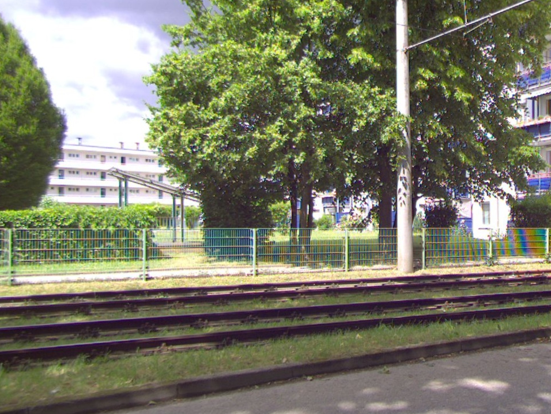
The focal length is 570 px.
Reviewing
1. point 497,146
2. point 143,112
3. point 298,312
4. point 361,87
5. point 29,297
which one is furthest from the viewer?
point 497,146

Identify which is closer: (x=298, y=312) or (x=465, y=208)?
(x=298, y=312)

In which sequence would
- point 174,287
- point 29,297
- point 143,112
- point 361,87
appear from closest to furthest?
point 29,297 < point 174,287 < point 361,87 < point 143,112

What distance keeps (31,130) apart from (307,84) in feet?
82.4

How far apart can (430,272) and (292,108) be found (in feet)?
17.6

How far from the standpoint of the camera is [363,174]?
1951 centimetres

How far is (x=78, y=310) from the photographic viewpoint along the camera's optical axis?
9.45 metres

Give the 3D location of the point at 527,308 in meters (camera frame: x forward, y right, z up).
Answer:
(8.97, 4.21, -1.63)

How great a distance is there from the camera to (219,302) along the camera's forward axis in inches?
393

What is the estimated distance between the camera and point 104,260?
54.8 ft

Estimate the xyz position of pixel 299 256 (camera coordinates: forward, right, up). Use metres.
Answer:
(17.15, 0.75, -1.44)

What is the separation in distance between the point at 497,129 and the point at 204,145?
34.7ft

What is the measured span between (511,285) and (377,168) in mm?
7908

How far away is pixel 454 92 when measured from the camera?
16.3 m

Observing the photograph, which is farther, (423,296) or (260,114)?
(260,114)

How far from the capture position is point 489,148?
19.6 m

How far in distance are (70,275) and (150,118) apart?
4700 mm

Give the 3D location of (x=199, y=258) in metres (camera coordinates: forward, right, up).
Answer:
(16.33, -2.05, -1.37)

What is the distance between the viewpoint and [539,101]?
3013 centimetres

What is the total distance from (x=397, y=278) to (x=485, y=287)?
265 centimetres

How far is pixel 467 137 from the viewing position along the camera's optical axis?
17.0 metres

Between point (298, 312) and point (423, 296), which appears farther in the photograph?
point (423, 296)

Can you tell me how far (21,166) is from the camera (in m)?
35.4
